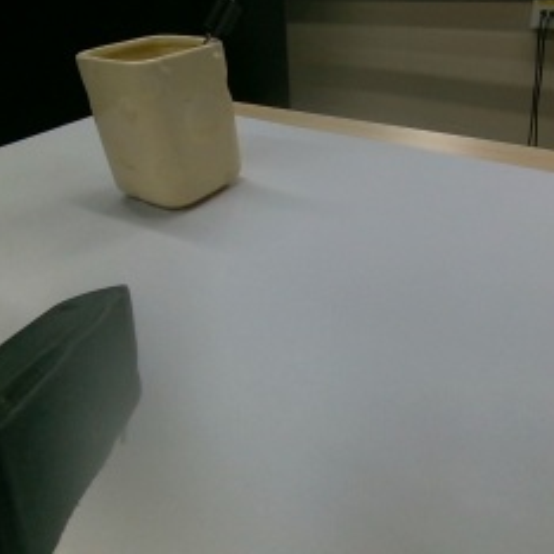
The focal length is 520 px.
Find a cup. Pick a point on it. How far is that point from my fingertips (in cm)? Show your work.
Where the fingertips would meet: pixel (378, 299), depth: about 11.2 cm
Cup: pixel (162, 117), depth: about 34.4 cm
Ahead = object depth - fingertip depth = 34.4 - 11.2 = 23.2 cm
Right of the fingertips: about -12.6 cm
Down from the fingertips: about -10.8 cm
Total distance = sqrt(ahead^2 + right^2 + down^2) = sqrt(23.2^2 + (-12.6)^2 + (-10.8)^2) = 28.5 cm
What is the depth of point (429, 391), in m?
0.224
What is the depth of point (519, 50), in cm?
134.3
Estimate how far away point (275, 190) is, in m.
0.406
